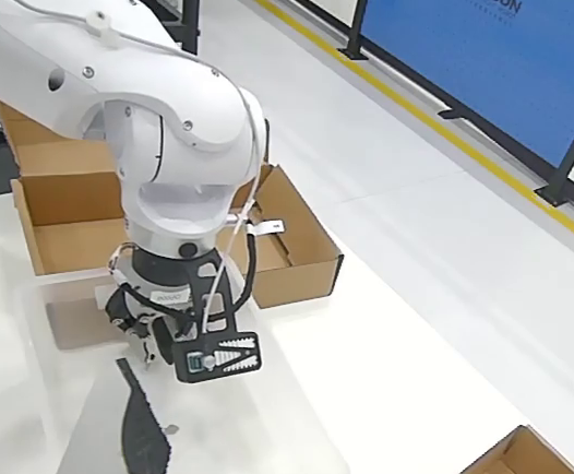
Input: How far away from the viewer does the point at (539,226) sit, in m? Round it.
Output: 1.96 m
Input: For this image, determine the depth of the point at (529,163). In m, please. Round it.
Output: 2.16 m
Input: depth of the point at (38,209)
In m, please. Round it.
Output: 0.68 m
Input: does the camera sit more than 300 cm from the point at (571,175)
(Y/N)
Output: N
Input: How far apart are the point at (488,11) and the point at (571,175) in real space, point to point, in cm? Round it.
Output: 77 cm
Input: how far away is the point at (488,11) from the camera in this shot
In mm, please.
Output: 2171 mm
